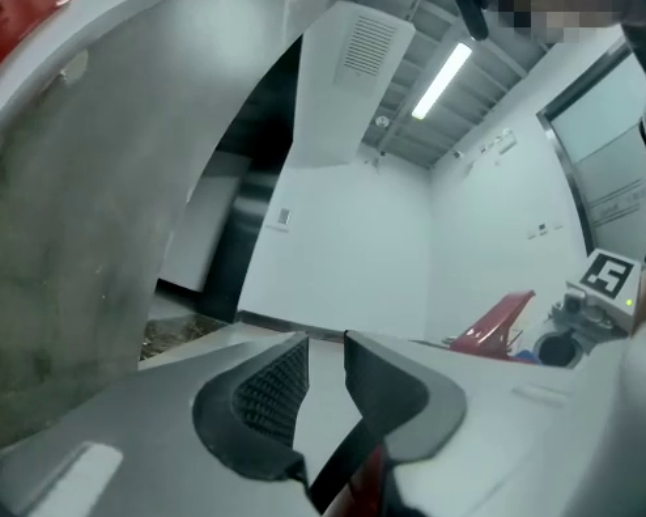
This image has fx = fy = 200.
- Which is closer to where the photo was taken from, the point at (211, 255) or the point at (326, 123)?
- the point at (326, 123)
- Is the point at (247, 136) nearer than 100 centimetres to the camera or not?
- no
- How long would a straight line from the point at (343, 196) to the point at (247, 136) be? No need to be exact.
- ~188 centimetres
